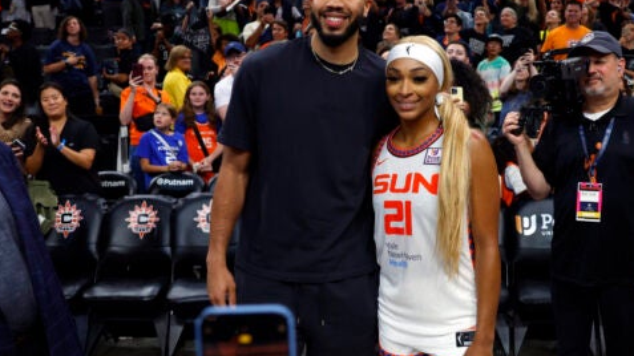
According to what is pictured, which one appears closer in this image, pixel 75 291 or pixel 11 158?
pixel 11 158

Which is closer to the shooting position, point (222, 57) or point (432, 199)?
point (432, 199)

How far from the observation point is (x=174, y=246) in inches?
197

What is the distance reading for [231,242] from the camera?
4903 mm

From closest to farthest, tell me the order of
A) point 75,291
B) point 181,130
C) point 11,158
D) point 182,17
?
point 11,158 < point 75,291 < point 181,130 < point 182,17

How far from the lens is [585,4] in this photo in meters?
9.61

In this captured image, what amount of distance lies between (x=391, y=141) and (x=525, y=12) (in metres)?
8.28

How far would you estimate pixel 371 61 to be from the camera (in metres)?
2.62

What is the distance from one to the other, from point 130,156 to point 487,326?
5.68 metres

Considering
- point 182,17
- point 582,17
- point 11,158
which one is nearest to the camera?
point 11,158

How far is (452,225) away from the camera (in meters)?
2.44

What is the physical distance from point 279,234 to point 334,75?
55 cm

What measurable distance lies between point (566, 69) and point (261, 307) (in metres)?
2.41

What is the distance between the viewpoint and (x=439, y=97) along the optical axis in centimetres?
257

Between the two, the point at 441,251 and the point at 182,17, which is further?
the point at 182,17

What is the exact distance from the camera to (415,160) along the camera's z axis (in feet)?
8.21

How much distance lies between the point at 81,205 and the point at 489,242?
349cm

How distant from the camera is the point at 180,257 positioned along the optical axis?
4982 mm

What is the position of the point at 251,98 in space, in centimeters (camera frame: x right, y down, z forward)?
(-22, -26, 260)

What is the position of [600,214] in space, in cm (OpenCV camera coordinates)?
(118, 15, 315)

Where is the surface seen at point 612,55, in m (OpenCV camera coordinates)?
(1.26, -0.53, 3.23)

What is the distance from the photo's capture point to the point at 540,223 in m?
4.74

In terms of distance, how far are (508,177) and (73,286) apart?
290 cm
